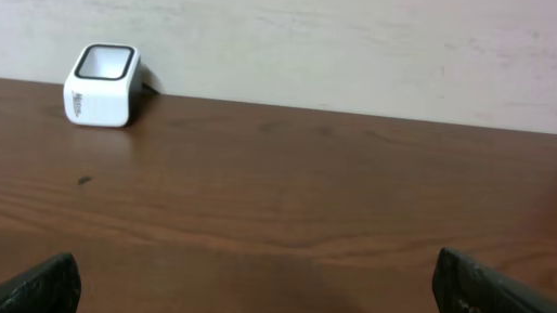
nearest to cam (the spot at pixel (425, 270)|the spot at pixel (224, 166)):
The spot at pixel (425, 270).
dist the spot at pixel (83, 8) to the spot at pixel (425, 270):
59 centimeters.
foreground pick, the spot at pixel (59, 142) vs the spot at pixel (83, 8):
The spot at pixel (59, 142).
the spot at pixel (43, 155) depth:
40 centimeters.
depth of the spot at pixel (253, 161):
45 centimeters.
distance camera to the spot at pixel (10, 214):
32 centimeters.
